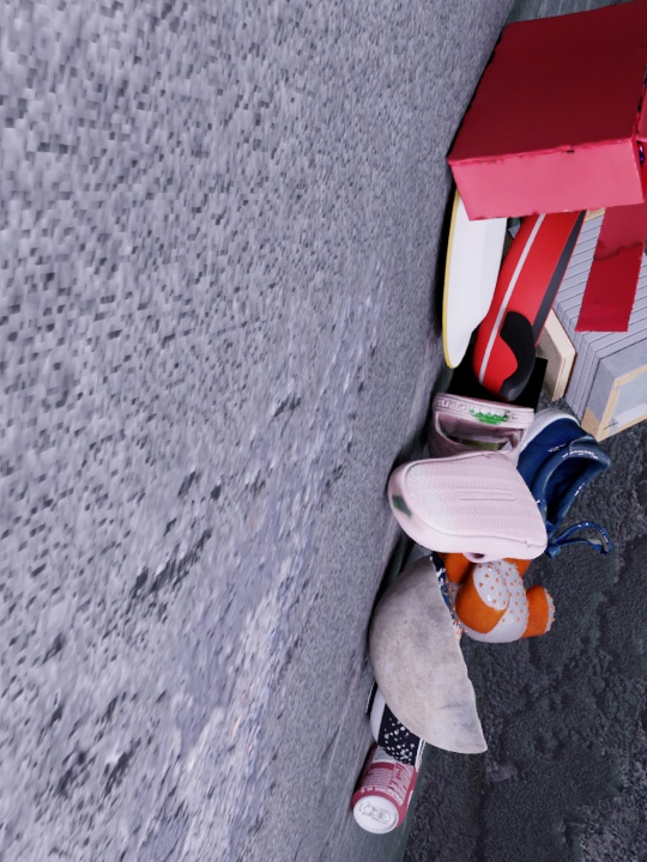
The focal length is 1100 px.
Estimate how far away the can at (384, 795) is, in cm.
127.6
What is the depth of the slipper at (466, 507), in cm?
93.7
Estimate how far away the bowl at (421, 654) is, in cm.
98.2
